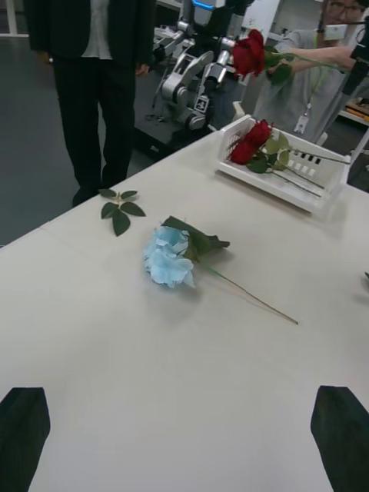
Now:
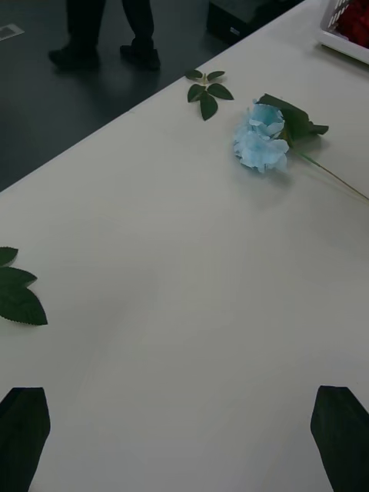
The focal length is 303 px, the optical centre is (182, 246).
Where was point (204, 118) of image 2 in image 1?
[117, 234]
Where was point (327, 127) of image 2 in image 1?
[228, 243]
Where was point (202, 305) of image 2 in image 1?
[106, 452]
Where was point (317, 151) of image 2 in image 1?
[224, 262]
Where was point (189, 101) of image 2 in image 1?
[102, 217]
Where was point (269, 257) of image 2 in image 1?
[181, 380]
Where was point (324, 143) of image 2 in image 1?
[229, 255]
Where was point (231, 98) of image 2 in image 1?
[144, 214]
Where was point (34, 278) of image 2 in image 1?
out of view
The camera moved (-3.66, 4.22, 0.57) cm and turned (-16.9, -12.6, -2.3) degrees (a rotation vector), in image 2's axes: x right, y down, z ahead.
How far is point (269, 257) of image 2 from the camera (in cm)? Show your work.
Same point in image 1: (181, 380)
Lens distortion: small
With the camera's turn undone = (181, 380) rotated by (16.9, 12.6, 2.3) degrees = (243, 286)
Disparity in y = 286 - 257 = 29 px
Pixels from centre = 286 - 246 = 40 px
Depth = (focal length · move down - pixels from centre · move ahead) / disparity = (303 · 4.22 - 40 · 0.57) / 29 = (1278.66 - 22.8) / 29 = 1255.86 / 29 = 43.3 cm
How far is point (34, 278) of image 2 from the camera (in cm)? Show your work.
Same point in image 1: out of view, so can't triangulate
Depth ≈ 38.5 cm
